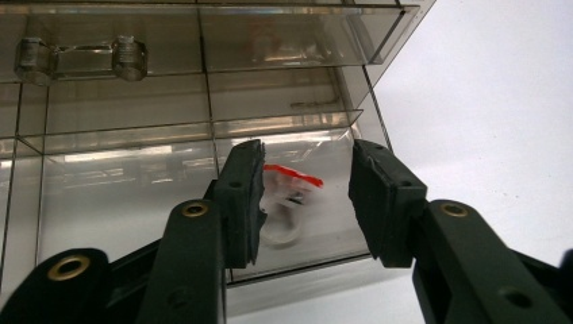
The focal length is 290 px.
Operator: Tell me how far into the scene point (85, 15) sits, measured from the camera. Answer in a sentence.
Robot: It's roughly 7.9 cm from the lens.
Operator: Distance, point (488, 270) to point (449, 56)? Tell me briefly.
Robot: Straight line: 18.9 cm.
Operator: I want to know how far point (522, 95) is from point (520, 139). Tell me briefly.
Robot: Around 3.8 cm.
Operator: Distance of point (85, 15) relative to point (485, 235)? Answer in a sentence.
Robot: They're about 11.4 cm apart.
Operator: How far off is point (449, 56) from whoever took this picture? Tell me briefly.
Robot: Roughly 20.0 cm.
